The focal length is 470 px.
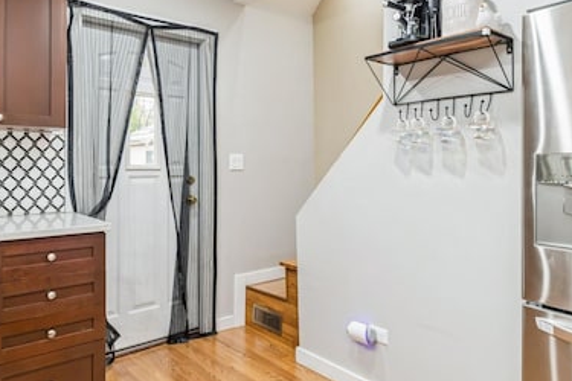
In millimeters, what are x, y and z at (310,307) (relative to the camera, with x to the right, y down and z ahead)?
(150, 699, 2865)

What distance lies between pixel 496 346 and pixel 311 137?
2440 millimetres

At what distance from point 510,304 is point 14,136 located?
2.61 meters

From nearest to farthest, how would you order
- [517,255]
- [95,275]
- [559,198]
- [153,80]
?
[559,198]
[517,255]
[95,275]
[153,80]

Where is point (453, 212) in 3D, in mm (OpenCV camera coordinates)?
(743, 94, 2055)

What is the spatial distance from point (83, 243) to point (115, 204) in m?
0.85

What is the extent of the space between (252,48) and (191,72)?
1.93 ft

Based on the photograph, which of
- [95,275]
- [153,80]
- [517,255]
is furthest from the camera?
[153,80]

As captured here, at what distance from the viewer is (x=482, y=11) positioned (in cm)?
182

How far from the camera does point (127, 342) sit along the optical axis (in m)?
3.14

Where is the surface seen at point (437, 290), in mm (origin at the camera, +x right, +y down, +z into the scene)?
(690, 451, 2145)

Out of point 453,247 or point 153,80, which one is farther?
point 153,80

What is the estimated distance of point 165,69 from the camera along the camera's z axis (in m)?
3.13

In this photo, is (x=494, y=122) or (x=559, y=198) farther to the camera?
(x=494, y=122)

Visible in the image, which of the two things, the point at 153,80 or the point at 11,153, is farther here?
the point at 153,80

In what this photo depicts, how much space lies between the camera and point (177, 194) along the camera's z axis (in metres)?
3.25

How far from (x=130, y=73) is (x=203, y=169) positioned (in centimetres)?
83

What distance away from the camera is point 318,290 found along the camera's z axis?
2.80m

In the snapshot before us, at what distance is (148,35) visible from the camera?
9.92 feet

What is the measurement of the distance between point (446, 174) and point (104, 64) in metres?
2.12

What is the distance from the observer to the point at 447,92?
2.07 meters

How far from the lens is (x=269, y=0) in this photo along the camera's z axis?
3.61 metres

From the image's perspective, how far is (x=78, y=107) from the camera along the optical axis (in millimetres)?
2767
